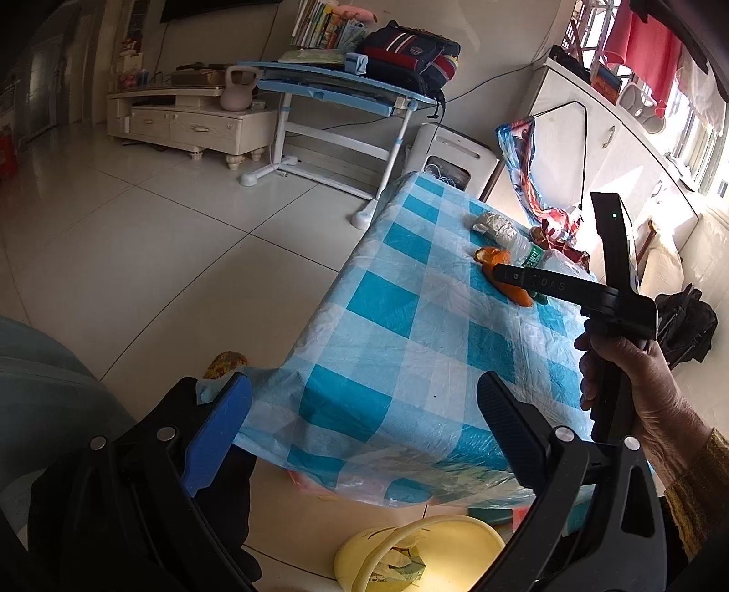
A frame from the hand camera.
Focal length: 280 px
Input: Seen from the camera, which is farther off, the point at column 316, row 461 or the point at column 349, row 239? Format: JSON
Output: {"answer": "point at column 349, row 239"}
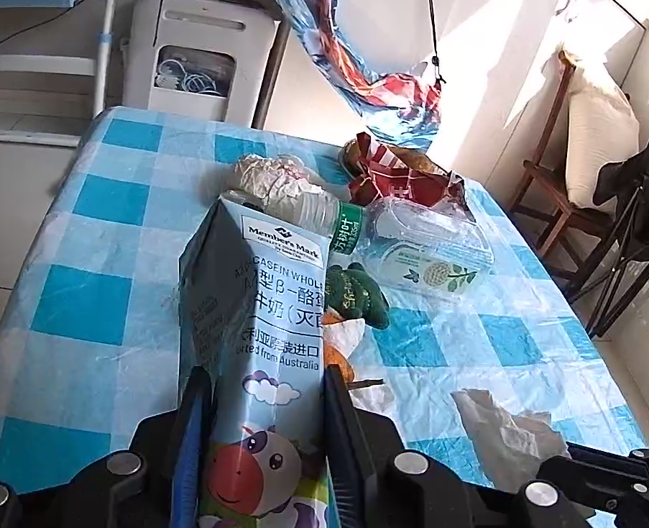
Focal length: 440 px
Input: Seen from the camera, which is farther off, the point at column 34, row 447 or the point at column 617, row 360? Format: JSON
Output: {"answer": "point at column 617, row 360"}
